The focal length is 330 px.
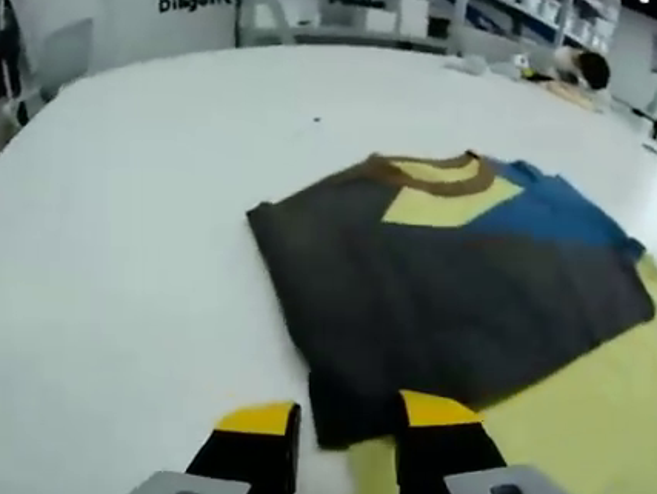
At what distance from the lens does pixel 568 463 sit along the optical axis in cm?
9.8

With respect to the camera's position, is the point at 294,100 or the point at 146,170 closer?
the point at 146,170

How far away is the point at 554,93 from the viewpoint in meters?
0.90

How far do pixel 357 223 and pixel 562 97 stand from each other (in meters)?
1.19

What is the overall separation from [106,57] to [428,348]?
2.62 m

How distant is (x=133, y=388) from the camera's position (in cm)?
12.0

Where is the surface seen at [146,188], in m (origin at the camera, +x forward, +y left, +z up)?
(0.232, 0.147, 0.047)

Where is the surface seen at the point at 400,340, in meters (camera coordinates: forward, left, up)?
(0.147, -0.034, -0.044)

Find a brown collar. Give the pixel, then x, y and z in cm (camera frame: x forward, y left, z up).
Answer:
[426,170], at (26.9, -8.5, 6.7)

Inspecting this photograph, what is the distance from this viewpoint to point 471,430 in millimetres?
72

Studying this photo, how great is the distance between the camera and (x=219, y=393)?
12.6 cm

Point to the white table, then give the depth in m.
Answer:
(88, 265), 0.170 m

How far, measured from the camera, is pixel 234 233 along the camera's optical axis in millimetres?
202

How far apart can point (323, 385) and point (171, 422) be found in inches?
2.70

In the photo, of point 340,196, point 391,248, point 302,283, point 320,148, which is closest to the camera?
point 302,283

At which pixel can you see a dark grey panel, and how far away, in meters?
(457, 296), 0.170 meters

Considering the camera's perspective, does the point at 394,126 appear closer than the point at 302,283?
No

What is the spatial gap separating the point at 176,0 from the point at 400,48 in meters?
1.86

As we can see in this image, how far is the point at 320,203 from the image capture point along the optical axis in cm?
22.4

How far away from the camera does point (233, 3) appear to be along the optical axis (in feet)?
5.88
